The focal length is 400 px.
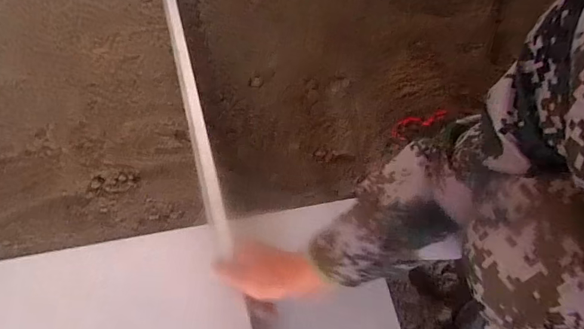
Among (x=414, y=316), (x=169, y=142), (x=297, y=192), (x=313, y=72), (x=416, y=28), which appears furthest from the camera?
(x=416, y=28)

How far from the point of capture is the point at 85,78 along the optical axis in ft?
2.767

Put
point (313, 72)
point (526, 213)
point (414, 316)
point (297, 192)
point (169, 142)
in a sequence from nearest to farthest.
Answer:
1. point (526, 213)
2. point (414, 316)
3. point (297, 192)
4. point (169, 142)
5. point (313, 72)

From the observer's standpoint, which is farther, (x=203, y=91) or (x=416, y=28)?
(x=416, y=28)

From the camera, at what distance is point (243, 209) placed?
2.105ft

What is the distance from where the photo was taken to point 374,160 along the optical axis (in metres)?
0.699

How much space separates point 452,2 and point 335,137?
502 millimetres

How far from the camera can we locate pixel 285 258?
520mm

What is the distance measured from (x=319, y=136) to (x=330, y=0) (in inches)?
17.05

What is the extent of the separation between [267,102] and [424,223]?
42.7 centimetres

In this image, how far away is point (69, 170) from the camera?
707 mm

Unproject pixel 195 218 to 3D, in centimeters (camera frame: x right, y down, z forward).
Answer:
(-15.6, 8.7, 64.3)

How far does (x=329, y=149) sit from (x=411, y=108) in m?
0.186

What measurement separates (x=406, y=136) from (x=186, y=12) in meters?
0.566

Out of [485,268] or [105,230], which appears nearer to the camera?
[485,268]

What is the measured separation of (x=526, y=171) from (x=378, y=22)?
2.291ft

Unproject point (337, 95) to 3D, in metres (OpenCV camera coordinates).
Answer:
(0.090, -0.136, 0.788)

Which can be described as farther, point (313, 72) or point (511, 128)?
point (313, 72)

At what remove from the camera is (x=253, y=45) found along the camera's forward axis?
2.881 ft

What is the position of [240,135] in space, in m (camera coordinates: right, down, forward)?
(-0.094, -0.053, 0.732)

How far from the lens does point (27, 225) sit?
652mm

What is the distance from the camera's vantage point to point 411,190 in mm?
448

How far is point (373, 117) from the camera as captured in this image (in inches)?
29.67
